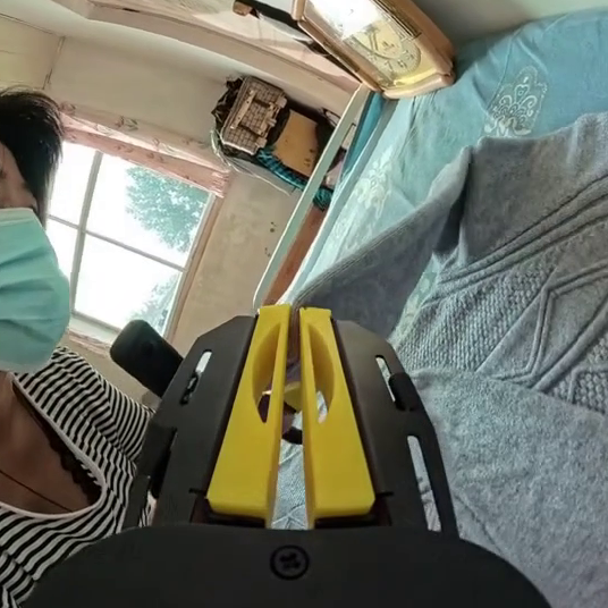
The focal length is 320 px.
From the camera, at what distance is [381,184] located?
0.622m

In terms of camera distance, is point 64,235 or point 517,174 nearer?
point 517,174

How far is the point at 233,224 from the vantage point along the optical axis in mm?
2872

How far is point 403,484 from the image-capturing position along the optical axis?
6.1 cm

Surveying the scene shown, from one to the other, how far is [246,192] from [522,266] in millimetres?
2779

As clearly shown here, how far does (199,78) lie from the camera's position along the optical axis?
2250 mm

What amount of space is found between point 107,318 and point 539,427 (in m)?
4.166

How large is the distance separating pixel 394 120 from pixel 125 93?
277.9 cm

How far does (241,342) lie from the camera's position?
0.097 meters

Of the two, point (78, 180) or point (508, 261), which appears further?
point (78, 180)

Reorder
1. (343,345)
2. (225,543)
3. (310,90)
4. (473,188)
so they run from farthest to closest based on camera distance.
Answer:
(310,90), (473,188), (343,345), (225,543)

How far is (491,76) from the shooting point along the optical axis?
369 millimetres

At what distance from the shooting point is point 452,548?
0.045 metres

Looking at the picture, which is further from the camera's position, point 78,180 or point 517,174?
point 78,180

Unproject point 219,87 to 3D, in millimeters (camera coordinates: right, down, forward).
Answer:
(-689, -1842, 2302)

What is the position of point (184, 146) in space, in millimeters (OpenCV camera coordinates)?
(-1016, -1368, 2457)

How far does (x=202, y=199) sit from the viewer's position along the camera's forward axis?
2.852 metres

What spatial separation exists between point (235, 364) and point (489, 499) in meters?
0.215

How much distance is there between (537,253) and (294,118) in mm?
2133

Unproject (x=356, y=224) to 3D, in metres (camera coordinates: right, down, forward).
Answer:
(0.114, -0.171, 0.671)

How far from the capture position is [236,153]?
2090mm

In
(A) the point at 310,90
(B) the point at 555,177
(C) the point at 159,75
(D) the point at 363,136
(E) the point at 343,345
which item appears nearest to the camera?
(E) the point at 343,345

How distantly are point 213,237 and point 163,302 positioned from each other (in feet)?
3.455
